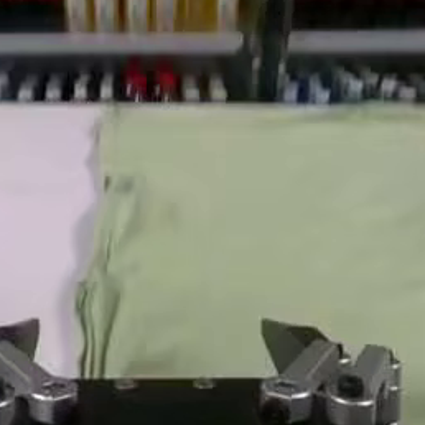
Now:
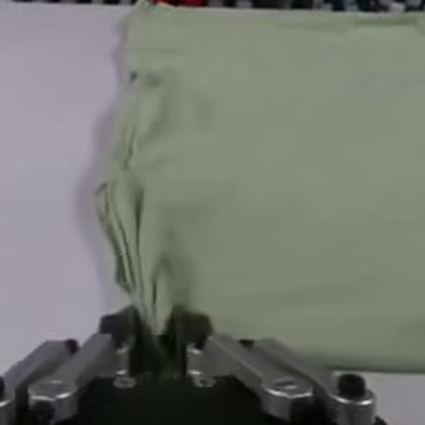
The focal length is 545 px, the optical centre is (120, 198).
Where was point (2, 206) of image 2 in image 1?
out of view
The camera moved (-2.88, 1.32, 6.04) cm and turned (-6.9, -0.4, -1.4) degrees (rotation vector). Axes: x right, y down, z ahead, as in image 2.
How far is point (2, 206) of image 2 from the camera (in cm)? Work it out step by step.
In image 1: out of view, so can't triangulate
Depth by eye ~ 29.3 cm
